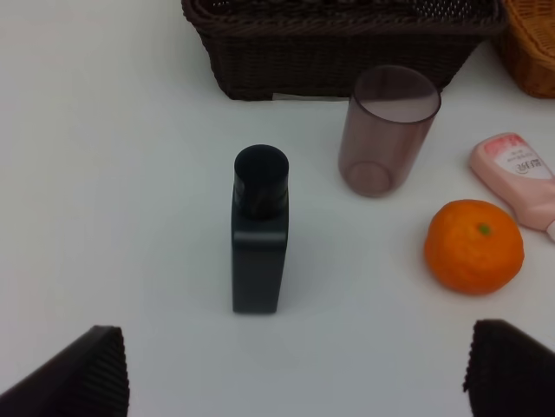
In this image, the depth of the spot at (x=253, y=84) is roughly 20.1 inches.
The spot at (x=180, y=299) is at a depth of 15.7 inches.
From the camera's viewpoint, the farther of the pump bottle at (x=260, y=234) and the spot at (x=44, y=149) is the spot at (x=44, y=149).
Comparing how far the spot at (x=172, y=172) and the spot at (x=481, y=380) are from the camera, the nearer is the spot at (x=481, y=380).
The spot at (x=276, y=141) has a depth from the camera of 19.9 inches.
